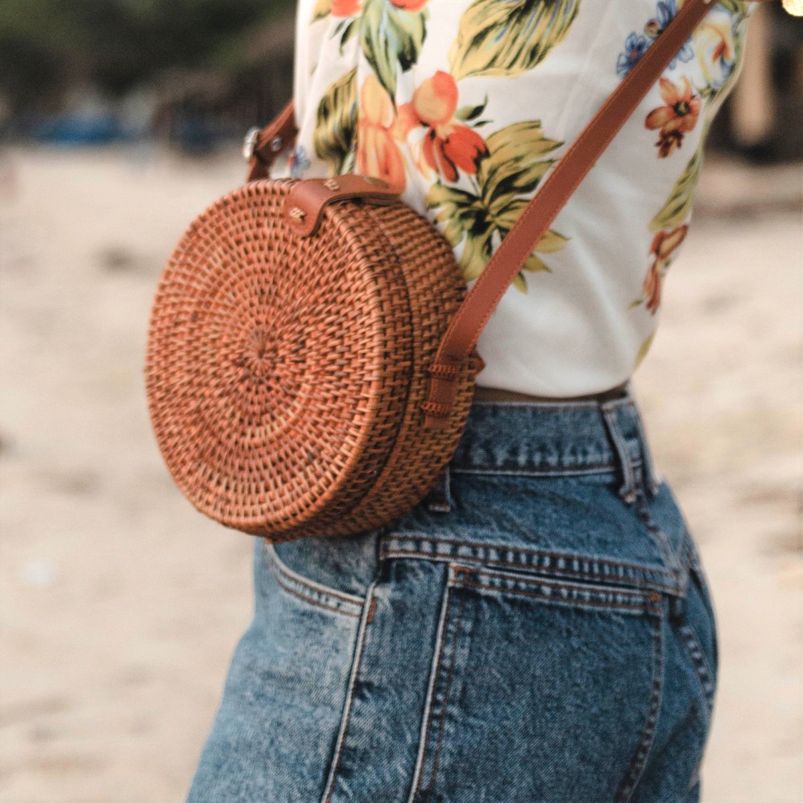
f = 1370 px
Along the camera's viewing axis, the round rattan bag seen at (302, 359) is 0.720 m out.
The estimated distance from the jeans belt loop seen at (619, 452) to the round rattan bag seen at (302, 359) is 0.192 m.
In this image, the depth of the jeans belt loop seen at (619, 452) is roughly 0.779 m.
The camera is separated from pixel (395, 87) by 0.741 m.
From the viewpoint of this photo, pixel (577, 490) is 0.758 m away.
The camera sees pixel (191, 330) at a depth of 0.784 m.
